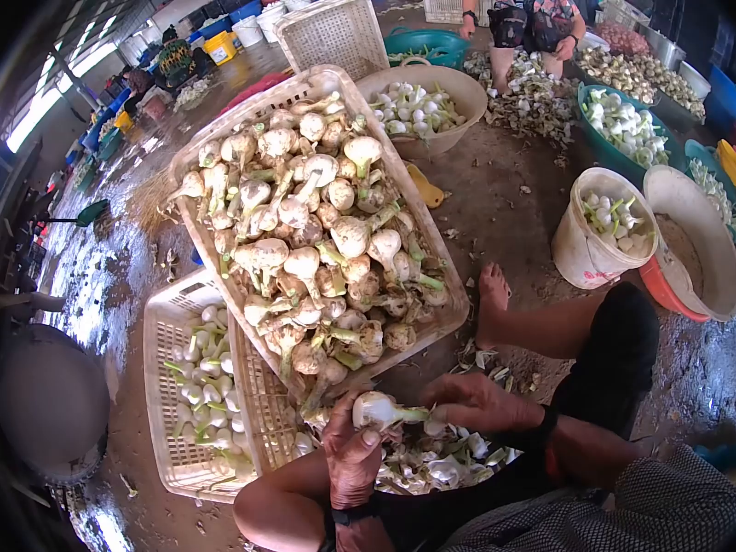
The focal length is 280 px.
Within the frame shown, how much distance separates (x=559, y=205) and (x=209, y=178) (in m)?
0.998

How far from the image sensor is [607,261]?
19.64 inches

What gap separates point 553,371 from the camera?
1.958ft

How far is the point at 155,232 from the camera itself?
1209 mm

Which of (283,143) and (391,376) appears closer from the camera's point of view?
(283,143)

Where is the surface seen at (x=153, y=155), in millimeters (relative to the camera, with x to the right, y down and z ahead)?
(-1912, -1076, 1791)

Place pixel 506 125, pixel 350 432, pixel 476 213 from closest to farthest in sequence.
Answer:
1. pixel 350 432
2. pixel 476 213
3. pixel 506 125

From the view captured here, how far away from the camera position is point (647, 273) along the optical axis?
0.502 m

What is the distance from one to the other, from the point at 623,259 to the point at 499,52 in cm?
105.6

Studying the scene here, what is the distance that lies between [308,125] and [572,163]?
1007 mm

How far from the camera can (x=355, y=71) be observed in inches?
46.97

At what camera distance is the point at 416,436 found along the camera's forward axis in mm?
601

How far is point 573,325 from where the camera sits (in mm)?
345

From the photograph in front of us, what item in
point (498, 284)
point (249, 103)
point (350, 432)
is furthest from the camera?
point (498, 284)

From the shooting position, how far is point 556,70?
860mm

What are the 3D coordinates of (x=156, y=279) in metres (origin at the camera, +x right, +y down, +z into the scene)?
(-1.038, 0.007, 1.095)

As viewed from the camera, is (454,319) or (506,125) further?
(506,125)

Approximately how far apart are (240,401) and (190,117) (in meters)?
2.602

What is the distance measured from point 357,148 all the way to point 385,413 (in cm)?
36.2

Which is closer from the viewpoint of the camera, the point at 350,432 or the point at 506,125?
the point at 350,432

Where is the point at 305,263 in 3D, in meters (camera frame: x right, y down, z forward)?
(-0.090, -0.018, 0.397)

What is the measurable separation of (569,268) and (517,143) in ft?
1.813

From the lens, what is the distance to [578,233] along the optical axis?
1.722 feet
